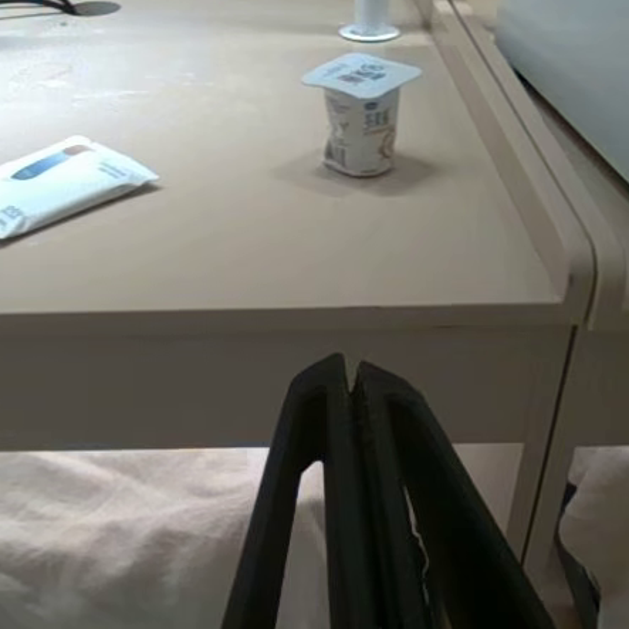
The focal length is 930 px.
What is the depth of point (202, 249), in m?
0.542
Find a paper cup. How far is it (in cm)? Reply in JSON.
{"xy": [361, 118], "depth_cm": 59.1}
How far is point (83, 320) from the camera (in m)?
0.494
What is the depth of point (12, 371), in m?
0.515
